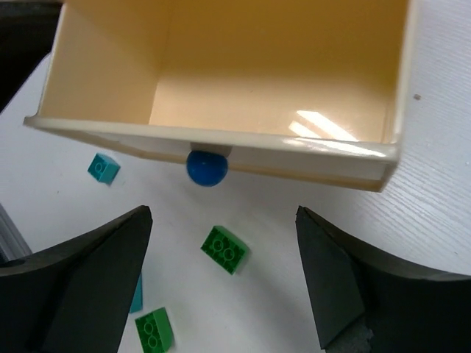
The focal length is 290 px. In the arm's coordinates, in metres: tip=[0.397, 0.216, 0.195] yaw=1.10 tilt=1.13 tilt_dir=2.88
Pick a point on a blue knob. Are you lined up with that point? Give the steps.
Blue knob: at (207, 167)
Spot straight below the gripper: (295, 227)
Offset right in the picture ≈ 0.005 m (as if seen from straight overhead; perspective puts the point's pixel left of the landing spot)
Offset up in the picture ≈ 0.017 m
Picture right, in the arm's axes = (cos(yaw), sin(yaw)) = (cos(1.10), sin(1.10)) = (0.454, 0.891)
Picture up, in the arm's axes = (-sin(yaw), cos(yaw)) = (-0.891, 0.454)
Move = offset right · picture right + offset up · picture up = 0.005 · (0.454, 0.891) + 0.017 · (-0.891, 0.454) = (-0.013, 0.012) m
Goal = tip + move = (0.397, 0.216) + (-0.013, 0.012) = (0.384, 0.228) m
Distance to move = √((-0.013)² + 0.012²) = 0.018 m
Lined up (within 0.02 m)? 0.018 < 0.02, so yes
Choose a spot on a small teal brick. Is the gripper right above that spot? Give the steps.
Small teal brick: at (104, 168)
Spot straight below the gripper: (295, 227)
Offset right in the picture ≈ -0.269 m
Offset up in the picture ≈ 0.084 m
Picture right, in the arm's axes = (cos(yaw), sin(yaw)) = (cos(1.10), sin(1.10)) = (0.454, 0.891)
Picture up, in the arm's axes = (-sin(yaw), cos(yaw)) = (-0.891, 0.454)
Move = offset right · picture right + offset up · picture up = -0.269 · (0.454, 0.891) + 0.084 · (-0.891, 0.454) = (-0.197, -0.202) m
Goal = tip + move = (0.397, 0.216) + (-0.197, -0.202) = (0.200, 0.014) m
Distance to move = √((-0.197)² + (-0.202)²) = 0.282 m
Lined up (within 0.02 m)? 0.282 ≥ 0.02, so no
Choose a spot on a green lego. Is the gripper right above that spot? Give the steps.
Green lego: at (224, 248)
Spot straight below the gripper: (295, 227)
Offset right in the picture ≈ -0.076 m
Offset up in the picture ≈ -0.023 m
Picture right, in the arm's axes = (cos(yaw), sin(yaw)) = (cos(1.10), sin(1.10)) = (0.454, 0.891)
Picture up, in the arm's axes = (-sin(yaw), cos(yaw)) = (-0.891, 0.454)
Move = offset right · picture right + offset up · picture up = -0.076 · (0.454, 0.891) + (-0.023) · (-0.891, 0.454) = (-0.014, -0.078) m
Goal = tip + move = (0.397, 0.216) + (-0.014, -0.078) = (0.383, 0.138) m
Distance to move = √((-0.014)² + (-0.078)²) = 0.079 m
Lined up (within 0.02 m)? 0.079 ≥ 0.02, so no
